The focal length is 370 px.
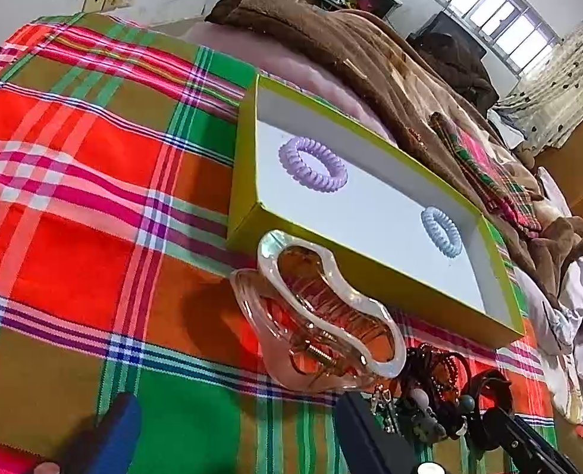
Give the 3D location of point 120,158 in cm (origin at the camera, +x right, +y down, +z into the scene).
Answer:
(-8.8, -4.5, 17.7)

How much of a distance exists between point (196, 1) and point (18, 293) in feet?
5.70

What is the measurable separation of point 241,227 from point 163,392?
8.3 cm

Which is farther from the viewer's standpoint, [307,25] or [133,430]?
[307,25]

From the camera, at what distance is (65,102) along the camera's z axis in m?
0.18

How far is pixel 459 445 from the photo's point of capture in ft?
0.65

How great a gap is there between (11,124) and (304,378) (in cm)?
20.0

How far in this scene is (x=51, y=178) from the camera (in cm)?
14.4

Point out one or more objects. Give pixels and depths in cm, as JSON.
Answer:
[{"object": "plaid blanket", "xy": [16, 251], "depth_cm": 11.6}]

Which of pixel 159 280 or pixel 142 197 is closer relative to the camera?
pixel 159 280

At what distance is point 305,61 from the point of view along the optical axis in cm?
47.1

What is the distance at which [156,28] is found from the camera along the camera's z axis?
1.27 m

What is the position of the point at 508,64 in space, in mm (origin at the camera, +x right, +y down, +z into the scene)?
(1615, -1329, 2131)

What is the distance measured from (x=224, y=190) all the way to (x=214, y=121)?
0.07m

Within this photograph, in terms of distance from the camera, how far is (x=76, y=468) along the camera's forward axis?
0.194 feet

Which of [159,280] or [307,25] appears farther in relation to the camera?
[307,25]

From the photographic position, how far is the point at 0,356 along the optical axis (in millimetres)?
93

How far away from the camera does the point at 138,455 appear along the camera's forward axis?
10.3cm
